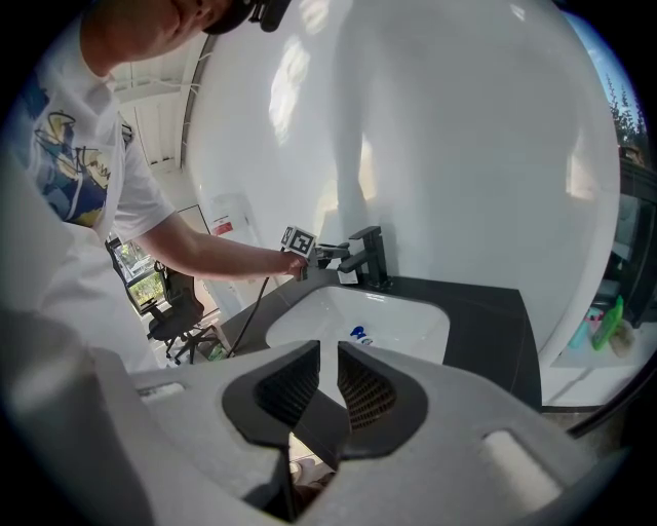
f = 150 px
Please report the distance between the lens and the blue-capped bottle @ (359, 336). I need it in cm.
45.6 centimetres
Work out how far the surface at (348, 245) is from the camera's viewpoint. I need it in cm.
48.8 centimetres
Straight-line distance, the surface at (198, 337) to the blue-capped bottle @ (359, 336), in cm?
180.6 centimetres
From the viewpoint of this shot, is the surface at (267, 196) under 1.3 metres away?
yes
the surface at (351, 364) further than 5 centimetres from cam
yes
